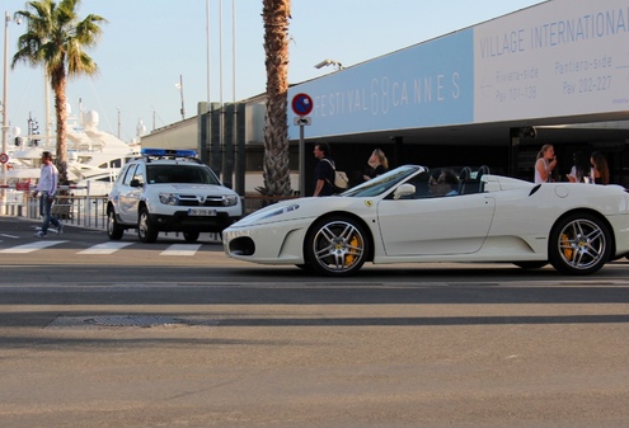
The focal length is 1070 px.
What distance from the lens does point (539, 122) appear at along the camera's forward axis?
953 inches

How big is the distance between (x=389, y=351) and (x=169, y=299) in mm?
3281

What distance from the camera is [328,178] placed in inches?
742

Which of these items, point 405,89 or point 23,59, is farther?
point 23,59

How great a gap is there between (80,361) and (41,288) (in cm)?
404

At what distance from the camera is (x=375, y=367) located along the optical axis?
272 inches

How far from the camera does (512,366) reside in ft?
22.9

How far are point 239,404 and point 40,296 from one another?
4.93 metres

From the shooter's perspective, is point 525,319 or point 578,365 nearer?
point 578,365

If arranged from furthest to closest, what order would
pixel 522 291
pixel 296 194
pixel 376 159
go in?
pixel 296 194
pixel 376 159
pixel 522 291

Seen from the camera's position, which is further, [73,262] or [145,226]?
[145,226]

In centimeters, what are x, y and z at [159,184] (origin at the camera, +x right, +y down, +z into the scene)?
(-304, -57, 2100)

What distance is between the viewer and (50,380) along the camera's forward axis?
21.3ft

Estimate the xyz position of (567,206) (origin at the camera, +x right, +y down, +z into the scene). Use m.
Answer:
(3.01, -0.09, 12.63)

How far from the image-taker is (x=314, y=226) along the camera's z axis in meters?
12.2

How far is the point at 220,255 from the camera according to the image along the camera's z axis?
1697 cm

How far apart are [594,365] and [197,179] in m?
15.5

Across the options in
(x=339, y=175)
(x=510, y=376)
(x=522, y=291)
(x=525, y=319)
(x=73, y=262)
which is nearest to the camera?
(x=510, y=376)

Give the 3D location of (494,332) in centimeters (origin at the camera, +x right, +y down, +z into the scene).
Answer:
(141, 92, 832)

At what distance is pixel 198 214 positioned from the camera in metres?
20.3

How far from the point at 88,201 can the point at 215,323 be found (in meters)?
24.5

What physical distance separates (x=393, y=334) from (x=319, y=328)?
2.02 feet

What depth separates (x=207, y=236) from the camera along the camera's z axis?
2454 cm
